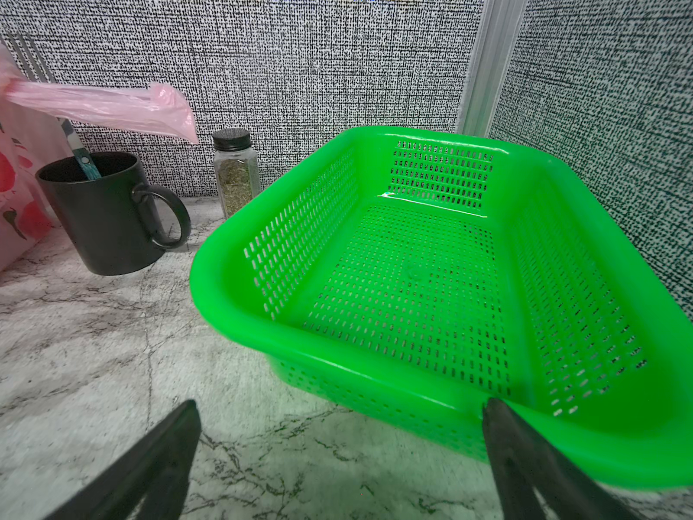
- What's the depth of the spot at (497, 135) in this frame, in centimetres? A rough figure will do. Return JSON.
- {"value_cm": 47}
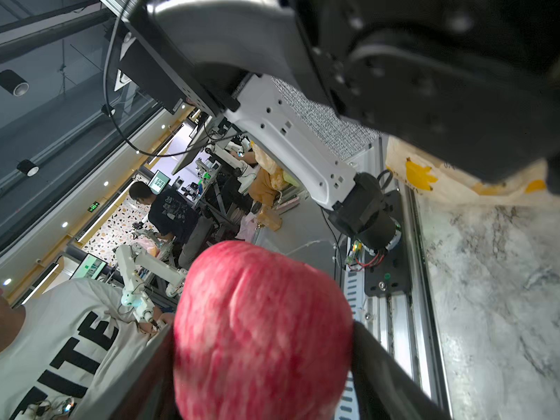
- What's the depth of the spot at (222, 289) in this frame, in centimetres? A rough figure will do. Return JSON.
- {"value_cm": 8}
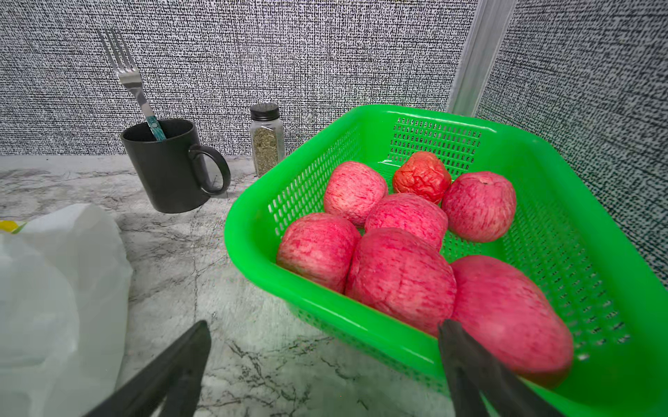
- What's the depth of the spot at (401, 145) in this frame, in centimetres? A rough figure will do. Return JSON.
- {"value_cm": 41}
